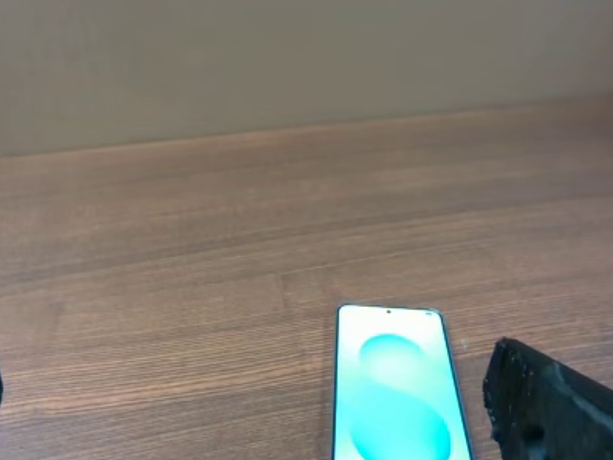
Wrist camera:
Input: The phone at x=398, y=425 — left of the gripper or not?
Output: no
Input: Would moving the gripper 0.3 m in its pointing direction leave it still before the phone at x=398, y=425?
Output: no
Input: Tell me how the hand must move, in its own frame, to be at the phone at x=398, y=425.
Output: right: 0.081 m, down: 0.157 m, forward: 0.112 m
